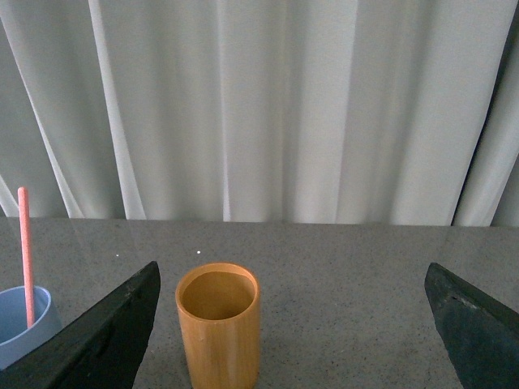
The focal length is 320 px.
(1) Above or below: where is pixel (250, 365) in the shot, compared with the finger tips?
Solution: below
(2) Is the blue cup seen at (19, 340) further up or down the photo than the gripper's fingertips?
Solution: down
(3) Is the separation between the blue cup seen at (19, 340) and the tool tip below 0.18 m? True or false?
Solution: false
